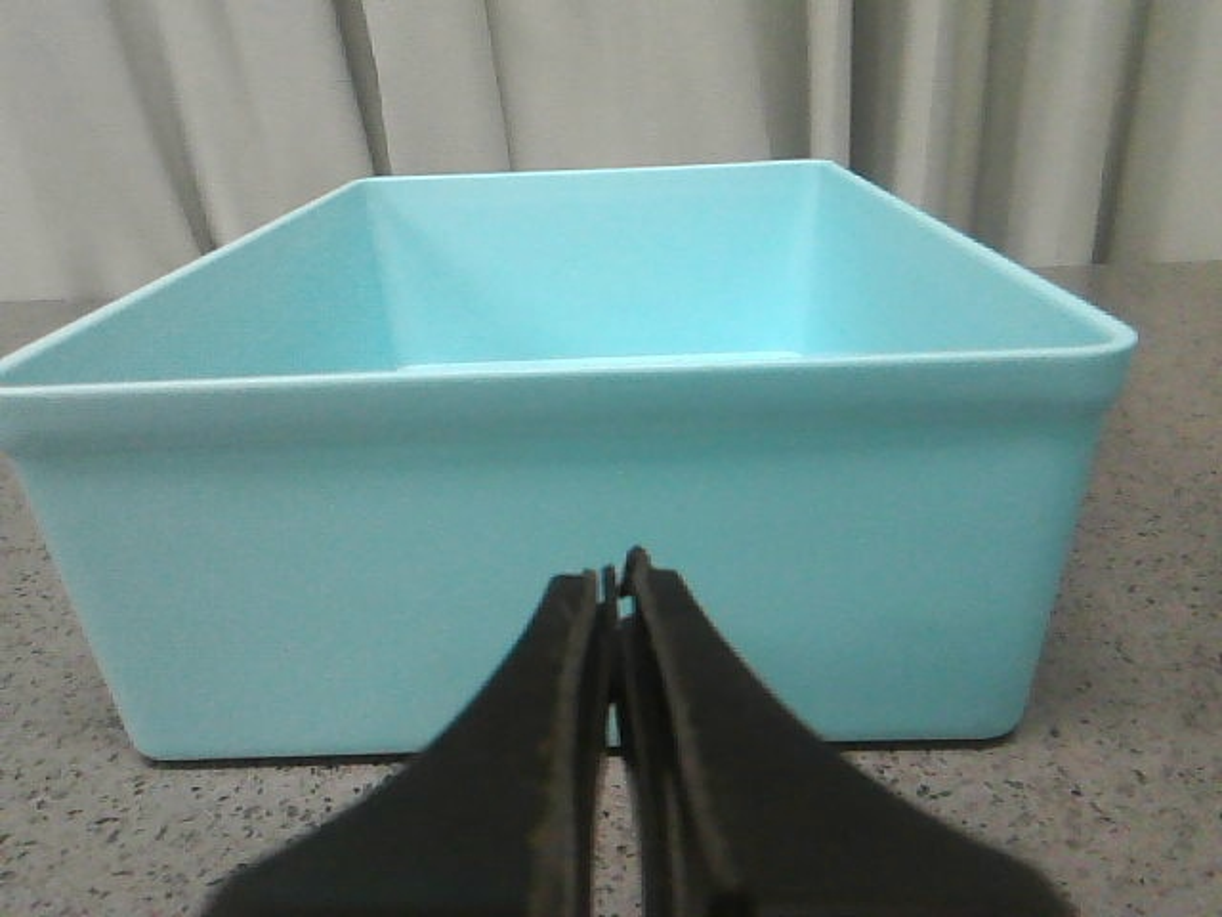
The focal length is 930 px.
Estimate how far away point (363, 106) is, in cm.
64.7
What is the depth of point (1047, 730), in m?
0.230
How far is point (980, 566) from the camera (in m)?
0.201
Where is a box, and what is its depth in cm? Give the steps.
Position in the image: (316, 463)
Opposite edges: (20, 472), (1093, 444)
Span in the image = sqrt((1093 - 20)^2 + (472 - 444)^2) = 1073 px
Physical span: about 21.6 cm
Distance from the camera = focal length * physical span / span in the image = 930 * 21.6 / 1073 = 18.7 cm
